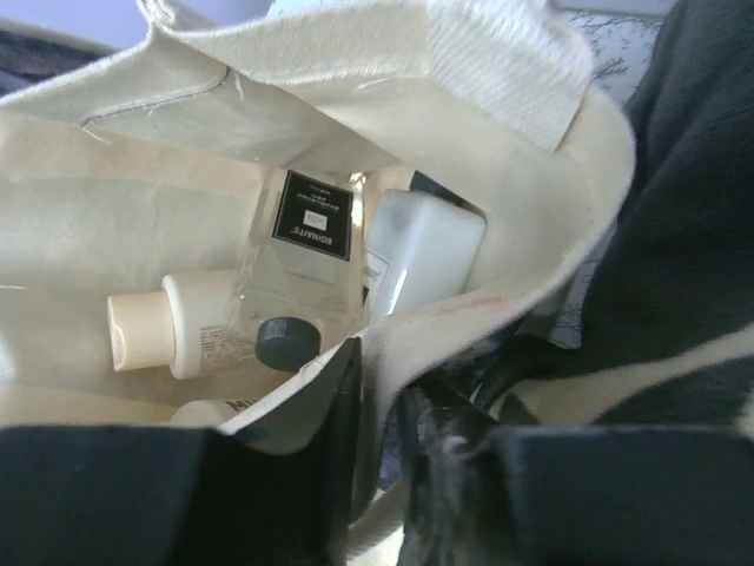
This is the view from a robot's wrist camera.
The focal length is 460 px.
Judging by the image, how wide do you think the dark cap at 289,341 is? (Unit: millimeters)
36 mm
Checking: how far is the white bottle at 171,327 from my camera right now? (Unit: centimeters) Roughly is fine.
28 cm
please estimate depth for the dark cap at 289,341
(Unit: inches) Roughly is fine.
10 in
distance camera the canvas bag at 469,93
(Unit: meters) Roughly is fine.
0.15 m
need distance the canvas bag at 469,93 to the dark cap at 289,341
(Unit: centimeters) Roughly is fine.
16 cm
